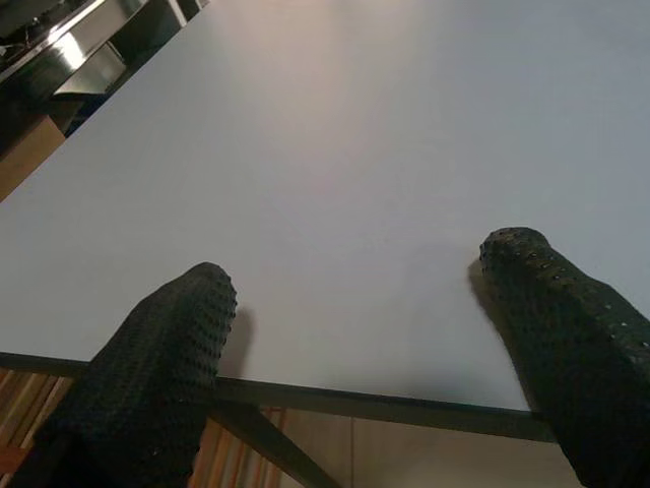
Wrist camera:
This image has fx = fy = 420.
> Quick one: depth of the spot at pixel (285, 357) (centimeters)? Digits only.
10.7
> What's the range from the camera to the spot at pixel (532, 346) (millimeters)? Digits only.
79
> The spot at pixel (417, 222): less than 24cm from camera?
yes
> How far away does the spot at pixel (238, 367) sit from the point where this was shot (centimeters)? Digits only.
10.9
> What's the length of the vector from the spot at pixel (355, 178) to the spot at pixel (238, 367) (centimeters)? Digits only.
7.8
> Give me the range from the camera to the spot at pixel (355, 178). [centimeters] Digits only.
15.0
